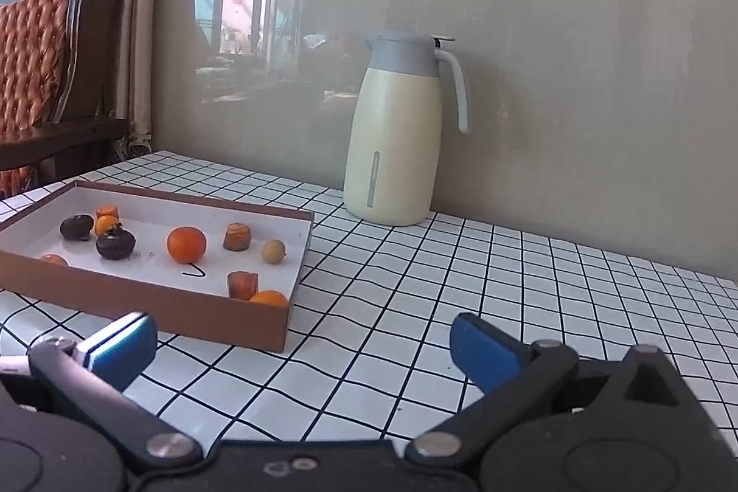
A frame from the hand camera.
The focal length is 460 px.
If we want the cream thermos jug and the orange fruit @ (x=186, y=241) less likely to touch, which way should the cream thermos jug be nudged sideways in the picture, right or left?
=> Right.
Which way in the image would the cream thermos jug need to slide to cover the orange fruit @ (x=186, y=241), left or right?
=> Left.
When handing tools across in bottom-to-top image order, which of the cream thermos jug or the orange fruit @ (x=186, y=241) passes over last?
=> The cream thermos jug.
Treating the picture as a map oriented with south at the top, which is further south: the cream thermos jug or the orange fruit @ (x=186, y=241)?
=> The cream thermos jug.
